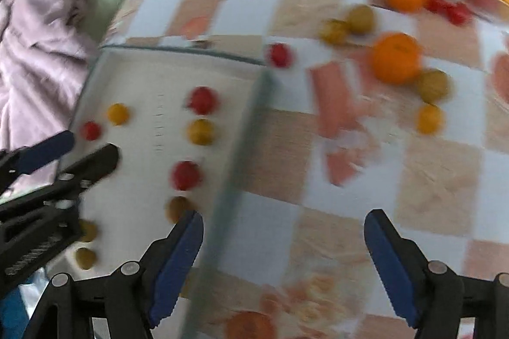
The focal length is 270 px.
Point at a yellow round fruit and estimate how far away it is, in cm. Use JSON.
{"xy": [201, 130], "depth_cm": 19.0}
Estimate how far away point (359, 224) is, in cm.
17.0
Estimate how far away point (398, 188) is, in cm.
16.8
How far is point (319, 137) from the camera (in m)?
0.190
